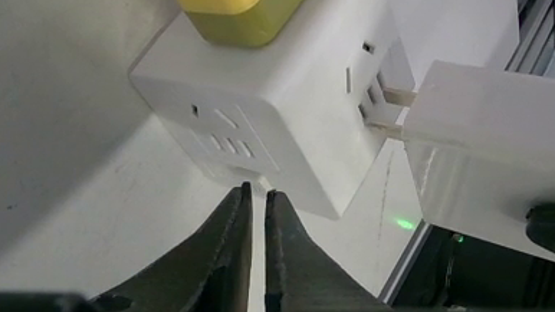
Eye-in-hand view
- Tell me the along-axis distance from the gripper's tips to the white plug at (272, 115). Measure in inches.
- 0.5 in.
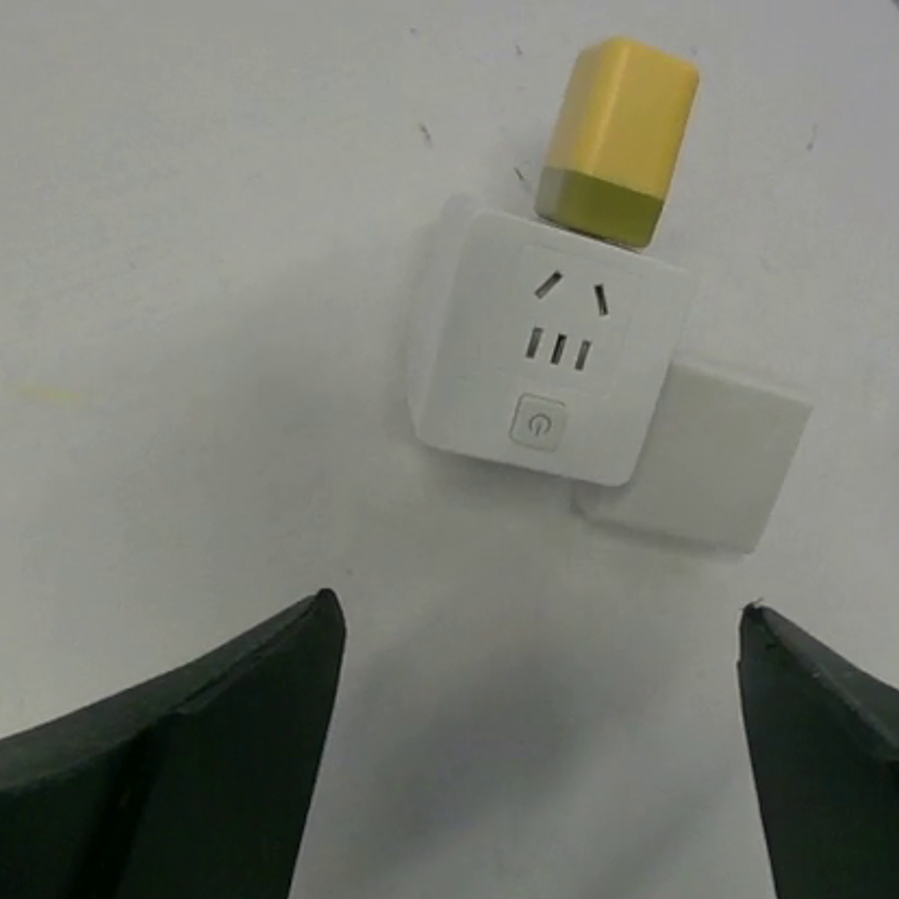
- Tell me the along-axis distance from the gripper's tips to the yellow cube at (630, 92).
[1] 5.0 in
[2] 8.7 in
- 1
